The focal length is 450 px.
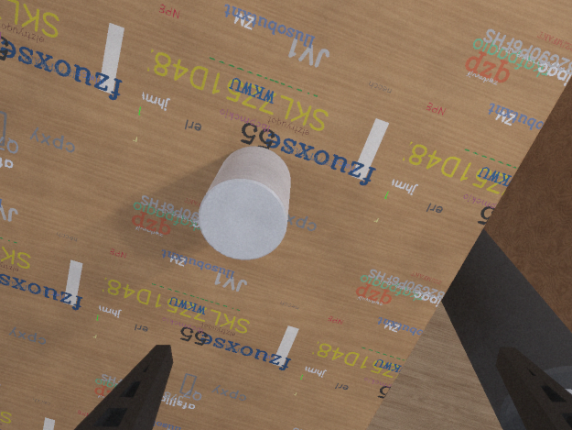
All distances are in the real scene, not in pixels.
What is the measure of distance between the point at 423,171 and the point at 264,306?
0.153 metres

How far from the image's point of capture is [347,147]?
290mm

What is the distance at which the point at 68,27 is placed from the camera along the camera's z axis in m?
0.268

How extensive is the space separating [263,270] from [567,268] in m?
0.593

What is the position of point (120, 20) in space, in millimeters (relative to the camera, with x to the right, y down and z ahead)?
(-98, -114, 265)

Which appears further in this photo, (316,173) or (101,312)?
(101,312)

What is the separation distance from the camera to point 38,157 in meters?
0.301

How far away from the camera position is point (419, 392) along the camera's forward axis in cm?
147.4

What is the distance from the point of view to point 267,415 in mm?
388

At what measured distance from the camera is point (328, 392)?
37.5 cm

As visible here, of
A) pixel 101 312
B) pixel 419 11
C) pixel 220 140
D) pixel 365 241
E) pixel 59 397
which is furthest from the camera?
pixel 59 397

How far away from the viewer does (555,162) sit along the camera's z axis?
0.813 metres

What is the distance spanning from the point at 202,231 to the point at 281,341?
0.149 meters

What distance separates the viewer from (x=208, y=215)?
24.1 centimetres

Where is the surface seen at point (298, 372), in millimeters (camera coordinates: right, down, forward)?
(11, 129, 368)

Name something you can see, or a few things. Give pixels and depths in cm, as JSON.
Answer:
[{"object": "cylinder", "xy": [247, 204], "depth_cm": 23.8}]

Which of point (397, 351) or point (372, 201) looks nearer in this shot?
point (372, 201)

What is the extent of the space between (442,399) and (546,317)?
124.5cm
